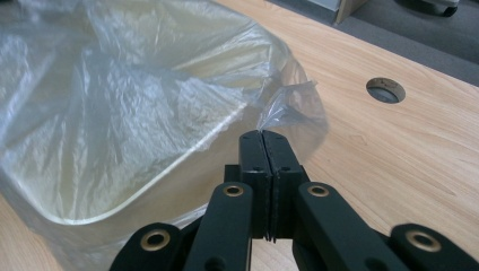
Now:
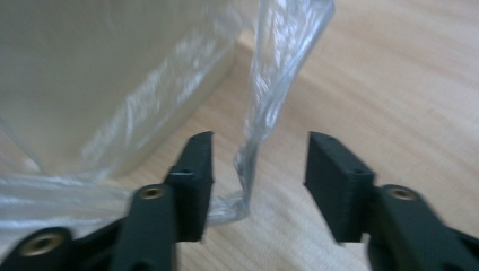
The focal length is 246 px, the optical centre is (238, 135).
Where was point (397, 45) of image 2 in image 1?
[386, 160]
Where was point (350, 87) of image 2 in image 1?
[349, 196]
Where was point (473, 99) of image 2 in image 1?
[443, 213]
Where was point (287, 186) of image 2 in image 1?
out of view
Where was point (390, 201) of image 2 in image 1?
on the gripper
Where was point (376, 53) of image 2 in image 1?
[370, 167]
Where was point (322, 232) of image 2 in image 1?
out of view
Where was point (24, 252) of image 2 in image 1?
on the gripper
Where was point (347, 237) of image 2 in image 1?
on the gripper
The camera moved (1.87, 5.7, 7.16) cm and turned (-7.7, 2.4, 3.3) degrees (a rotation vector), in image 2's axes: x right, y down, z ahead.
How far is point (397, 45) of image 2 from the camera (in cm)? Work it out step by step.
Match in image 1: (386, 160)
Lens distortion: small
Without the rotation = (386, 160) rotated by (7.7, -2.4, -3.3) degrees = (372, 119)
Disparity in y = 119 − 45 = 74 px
Pixels from centre = 119 − 135 = -16 px
Depth = (focal length × move down − pixels from centre × move ahead) / disparity = (246 × 5.7 − (-16) × 7.16) / 74 = (1402.2 − (-114.56)) / 74 = 1516.76 / 74 = 20.5 cm
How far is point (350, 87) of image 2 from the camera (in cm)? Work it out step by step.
Match in image 1: (349, 196)
Lens distortion: small
Without the rotation = (349, 196) rotated by (7.7, -2.4, -3.3) degrees = (337, 155)
Disparity in y = 155 − 87 = 68 px
Pixels from centre = 155 − 135 = 20 px
Depth = (focal length × move down − pixels from centre × move ahead) / disparity = (246 × 5.7 − 20 × 7.16) / 68 = (1402.2 − 143.2) / 68 = 1259 / 68 = 18.5 cm
